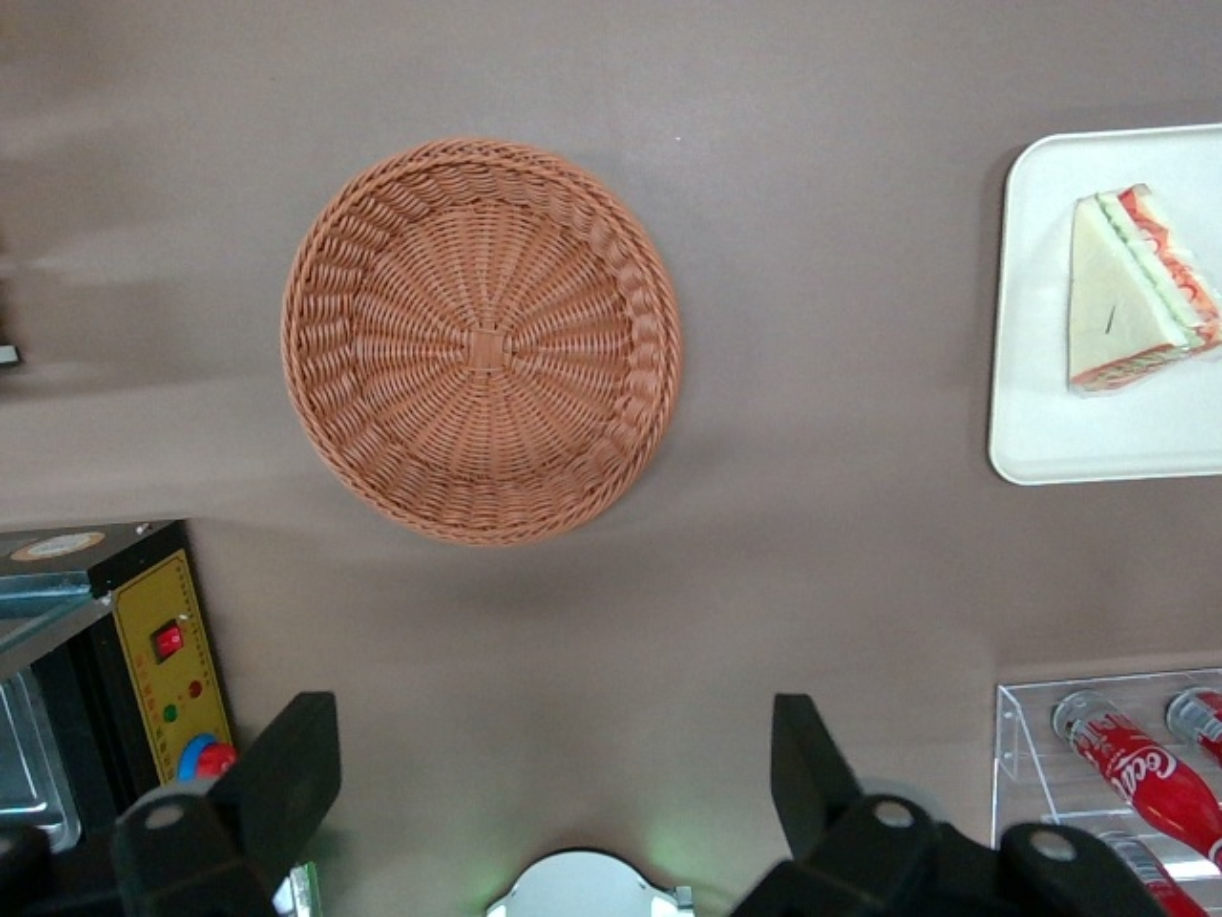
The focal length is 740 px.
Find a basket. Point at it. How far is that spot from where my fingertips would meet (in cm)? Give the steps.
Where the fingertips would meet: at (561, 705), depth: about 16.3 cm
Basket: at (482, 329), depth: about 57.5 cm
Ahead = object depth - fingertip depth = 57.5 - 16.3 = 41.2 cm
Right of the fingertips: about -9.2 cm
Down from the fingertips: about -16.0 cm
Distance = sqrt(ahead^2 + right^2 + down^2) = sqrt(41.2^2 + (-9.2)^2 + (-16.0)^2) = 45.1 cm
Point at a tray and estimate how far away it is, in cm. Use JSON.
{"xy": [1156, 428], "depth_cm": 59.4}
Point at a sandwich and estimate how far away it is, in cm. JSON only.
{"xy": [1142, 304], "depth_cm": 49.6}
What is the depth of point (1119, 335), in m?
0.52
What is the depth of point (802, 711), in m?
0.14
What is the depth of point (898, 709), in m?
0.66
